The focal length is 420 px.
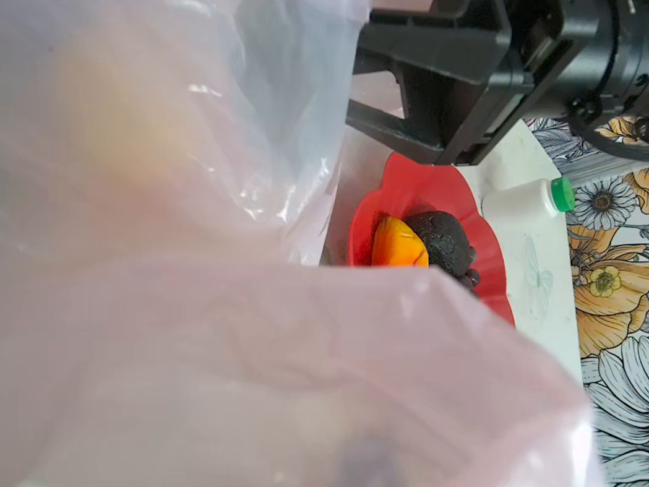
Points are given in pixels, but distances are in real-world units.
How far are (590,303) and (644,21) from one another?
0.78m

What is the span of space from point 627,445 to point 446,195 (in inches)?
23.41

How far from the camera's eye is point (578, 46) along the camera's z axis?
13.6 cm

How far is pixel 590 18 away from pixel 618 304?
79.6 cm

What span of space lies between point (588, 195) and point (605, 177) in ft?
0.16

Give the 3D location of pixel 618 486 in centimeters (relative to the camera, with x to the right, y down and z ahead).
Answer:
(49.6, 38.2, 66.0)

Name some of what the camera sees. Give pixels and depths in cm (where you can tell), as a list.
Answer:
- bag film (113,123)
- avocado (441,246): 38.5 cm

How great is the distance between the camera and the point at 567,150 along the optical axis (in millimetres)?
867

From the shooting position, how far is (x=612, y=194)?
82.2cm

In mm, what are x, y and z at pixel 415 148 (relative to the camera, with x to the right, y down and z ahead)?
(41, -40, 181)

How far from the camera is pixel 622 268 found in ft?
2.50

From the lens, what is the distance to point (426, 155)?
0.605ft

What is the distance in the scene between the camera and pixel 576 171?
35.11 inches

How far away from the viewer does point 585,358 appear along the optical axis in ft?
2.48

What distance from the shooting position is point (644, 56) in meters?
0.15
